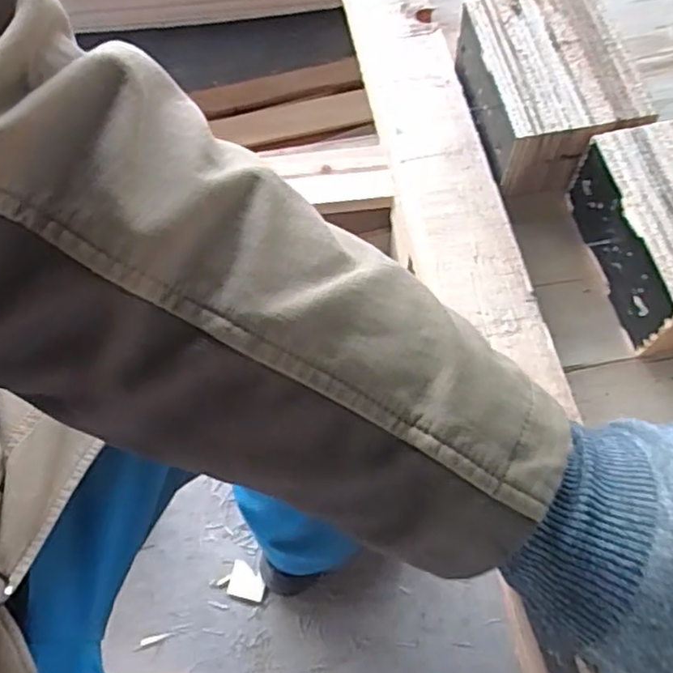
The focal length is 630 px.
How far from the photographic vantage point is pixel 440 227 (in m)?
0.398

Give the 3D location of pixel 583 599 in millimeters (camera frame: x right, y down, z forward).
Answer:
(84, 90, 217)

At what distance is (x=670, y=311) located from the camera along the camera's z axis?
33.6 cm

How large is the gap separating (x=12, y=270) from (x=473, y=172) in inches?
12.16

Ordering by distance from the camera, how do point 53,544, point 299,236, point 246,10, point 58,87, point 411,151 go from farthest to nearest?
point 246,10 > point 411,151 > point 53,544 > point 299,236 > point 58,87

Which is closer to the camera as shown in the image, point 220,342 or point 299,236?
point 220,342

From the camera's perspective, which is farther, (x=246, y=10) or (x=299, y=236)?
(x=246, y=10)

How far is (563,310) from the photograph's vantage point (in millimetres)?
392

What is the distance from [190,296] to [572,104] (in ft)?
0.960

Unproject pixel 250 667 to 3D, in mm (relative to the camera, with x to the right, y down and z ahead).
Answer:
(-114, 439, 840)

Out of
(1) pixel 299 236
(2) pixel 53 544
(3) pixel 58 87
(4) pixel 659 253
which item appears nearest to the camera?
(3) pixel 58 87

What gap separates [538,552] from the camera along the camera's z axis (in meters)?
0.222

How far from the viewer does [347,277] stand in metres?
0.222

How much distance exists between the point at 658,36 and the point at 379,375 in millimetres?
440

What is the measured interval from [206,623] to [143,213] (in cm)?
80.2

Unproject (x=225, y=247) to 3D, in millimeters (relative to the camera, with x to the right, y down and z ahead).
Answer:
(-37, -29, 207)

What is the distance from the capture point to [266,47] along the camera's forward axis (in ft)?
4.186

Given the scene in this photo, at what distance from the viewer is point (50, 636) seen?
0.376 meters

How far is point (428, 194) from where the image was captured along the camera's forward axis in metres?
0.409

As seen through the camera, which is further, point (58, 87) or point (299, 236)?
point (299, 236)

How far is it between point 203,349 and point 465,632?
0.809 meters

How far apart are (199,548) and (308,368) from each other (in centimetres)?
78.0

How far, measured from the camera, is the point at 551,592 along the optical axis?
22.3cm
